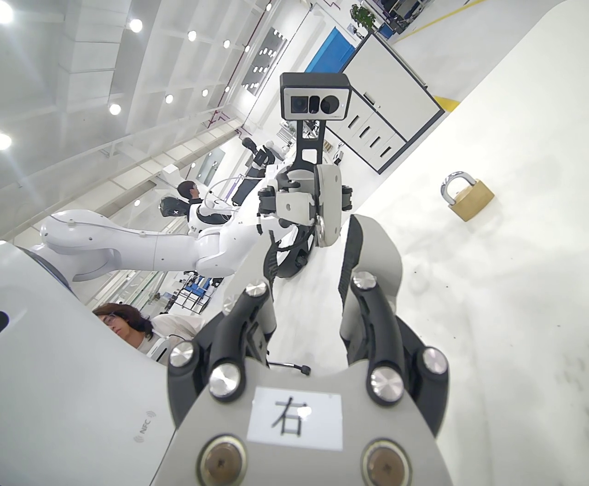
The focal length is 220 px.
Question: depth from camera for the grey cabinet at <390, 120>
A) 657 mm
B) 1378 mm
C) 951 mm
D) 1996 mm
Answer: D

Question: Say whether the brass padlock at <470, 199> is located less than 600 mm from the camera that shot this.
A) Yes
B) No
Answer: A

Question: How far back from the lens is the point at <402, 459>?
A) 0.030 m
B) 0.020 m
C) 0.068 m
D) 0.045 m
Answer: D

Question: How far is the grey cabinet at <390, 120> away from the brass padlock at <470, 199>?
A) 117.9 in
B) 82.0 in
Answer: B

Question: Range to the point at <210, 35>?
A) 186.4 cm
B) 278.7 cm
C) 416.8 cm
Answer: C

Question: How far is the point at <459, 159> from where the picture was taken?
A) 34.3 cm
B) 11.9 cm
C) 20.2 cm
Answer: A

